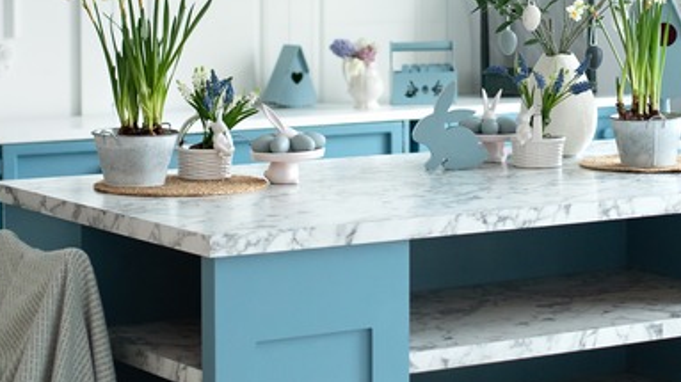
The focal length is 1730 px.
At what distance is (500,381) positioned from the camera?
3.91 metres

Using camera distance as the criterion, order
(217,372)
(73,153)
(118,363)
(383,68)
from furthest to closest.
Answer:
1. (383,68)
2. (73,153)
3. (118,363)
4. (217,372)

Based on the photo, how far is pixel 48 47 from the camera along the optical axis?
5.65 metres

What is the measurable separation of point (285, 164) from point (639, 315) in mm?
797

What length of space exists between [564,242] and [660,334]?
1.91ft

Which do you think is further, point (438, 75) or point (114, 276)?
point (438, 75)

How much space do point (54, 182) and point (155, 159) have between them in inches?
11.0

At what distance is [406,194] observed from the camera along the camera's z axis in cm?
345

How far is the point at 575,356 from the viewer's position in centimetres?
403

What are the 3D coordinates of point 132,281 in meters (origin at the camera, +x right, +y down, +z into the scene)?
(-0.41, 0.18, 3.48)

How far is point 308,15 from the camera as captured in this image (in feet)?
19.9

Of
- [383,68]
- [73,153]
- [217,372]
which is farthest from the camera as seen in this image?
[383,68]

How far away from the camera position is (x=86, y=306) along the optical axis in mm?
3116

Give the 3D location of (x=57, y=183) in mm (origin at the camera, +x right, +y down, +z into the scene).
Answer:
(-583, -16, 3630)

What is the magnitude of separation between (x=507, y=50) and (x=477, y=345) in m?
0.85

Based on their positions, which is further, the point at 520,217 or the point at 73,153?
the point at 73,153

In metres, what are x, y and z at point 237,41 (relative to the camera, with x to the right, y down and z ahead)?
(-0.35, -0.51, 5.94)

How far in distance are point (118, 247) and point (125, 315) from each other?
13 centimetres

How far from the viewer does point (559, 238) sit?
13.2 feet

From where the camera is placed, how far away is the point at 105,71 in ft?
18.7

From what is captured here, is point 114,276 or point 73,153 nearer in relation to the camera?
point 114,276

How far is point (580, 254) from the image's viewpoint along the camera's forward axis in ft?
13.4

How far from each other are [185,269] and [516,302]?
0.71m
